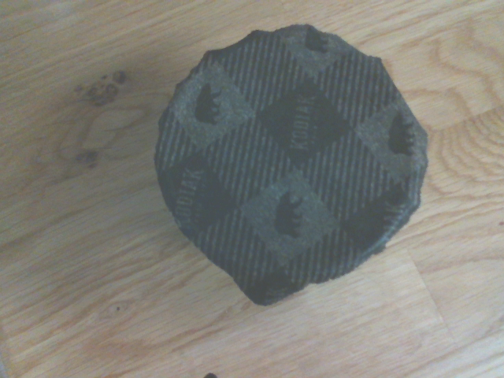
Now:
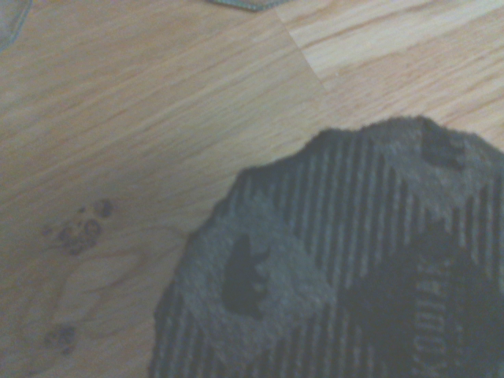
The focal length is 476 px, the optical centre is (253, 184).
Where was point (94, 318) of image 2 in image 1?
[111, 147]
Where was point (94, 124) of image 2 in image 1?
[115, 18]
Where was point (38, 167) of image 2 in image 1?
[74, 44]
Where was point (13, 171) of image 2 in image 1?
[55, 45]
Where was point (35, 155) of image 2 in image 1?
[71, 36]
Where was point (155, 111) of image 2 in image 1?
[160, 13]
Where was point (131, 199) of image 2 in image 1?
[140, 73]
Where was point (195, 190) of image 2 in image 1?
[186, 71]
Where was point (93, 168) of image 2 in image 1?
[113, 49]
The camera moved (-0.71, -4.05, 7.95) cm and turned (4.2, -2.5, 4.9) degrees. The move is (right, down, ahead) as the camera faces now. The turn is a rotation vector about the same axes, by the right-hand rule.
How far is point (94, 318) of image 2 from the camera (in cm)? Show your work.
Same point in image 1: (111, 147)
Lens distortion: small
Corrected for the turn = (111, 147) rotated by (-4.2, 2.5, -4.9) degrees = (132, 193)
Parallax in y = 193 − 318 = -125 px
Pixels from centre = 193 − 184 = 9 px
Depth = (focal length × move down − pixels from centre × move ahead) ÷ parallax = (476 × (-4.05) − 9 × 7.95) ÷ (-125) = (-1927.8 − 71.55) ÷ (-125) = -1999.35 ÷ (-125) = 16.0 cm
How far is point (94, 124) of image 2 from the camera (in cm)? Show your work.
Same point in image 1: (115, 18)
Lens distortion: small
Corrected for the turn = (115, 18) rotated by (-4.2, 2.5, -4.9) degrees = (128, 69)
Parallax in y = 69 − 124 = -55 px
Pixels from centre = 69 − 184 = -115 px
Depth = (focal length × move down − pixels from centre × move ahead) ÷ parallax = (476 × (-4.05) − (-115) × 7.95) ÷ (-55) = (-1927.8 − (-914.25)) ÷ (-55) = -1013.55 ÷ (-55) = 18.4 cm
